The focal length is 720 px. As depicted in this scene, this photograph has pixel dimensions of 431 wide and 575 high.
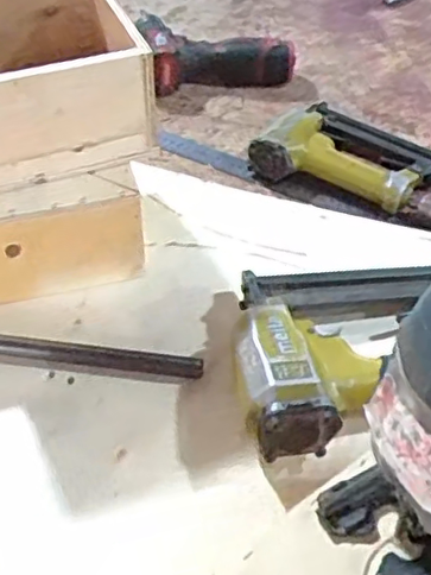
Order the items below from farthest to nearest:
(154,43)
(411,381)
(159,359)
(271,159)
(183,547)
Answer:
(154,43)
(271,159)
(159,359)
(183,547)
(411,381)

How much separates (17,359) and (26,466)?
90mm

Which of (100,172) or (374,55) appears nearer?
(100,172)

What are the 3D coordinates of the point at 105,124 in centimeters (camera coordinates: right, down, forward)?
(-8.4, -12.5, 54.1)

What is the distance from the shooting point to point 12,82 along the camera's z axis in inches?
19.15

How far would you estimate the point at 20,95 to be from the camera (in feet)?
1.63

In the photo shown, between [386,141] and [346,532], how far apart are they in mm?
500

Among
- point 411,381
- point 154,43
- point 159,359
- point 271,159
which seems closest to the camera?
point 411,381

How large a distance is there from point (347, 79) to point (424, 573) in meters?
0.66

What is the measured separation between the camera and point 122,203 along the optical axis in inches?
21.76

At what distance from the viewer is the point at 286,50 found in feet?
2.77

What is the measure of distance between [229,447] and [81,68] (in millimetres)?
286

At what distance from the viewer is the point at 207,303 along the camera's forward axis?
0.60 m

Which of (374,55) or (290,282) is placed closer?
(290,282)

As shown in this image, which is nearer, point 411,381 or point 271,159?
point 411,381

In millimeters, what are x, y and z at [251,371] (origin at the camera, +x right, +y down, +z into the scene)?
(24, 55, 492)

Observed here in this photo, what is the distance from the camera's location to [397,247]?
0.66 metres

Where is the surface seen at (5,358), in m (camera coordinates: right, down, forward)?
(-0.161, 0.053, 0.560)

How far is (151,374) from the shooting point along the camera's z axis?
0.55 metres

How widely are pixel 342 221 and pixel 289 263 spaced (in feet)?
0.25

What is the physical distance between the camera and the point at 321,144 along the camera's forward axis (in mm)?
753

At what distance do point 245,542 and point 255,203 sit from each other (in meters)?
0.33

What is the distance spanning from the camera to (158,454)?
0.51m
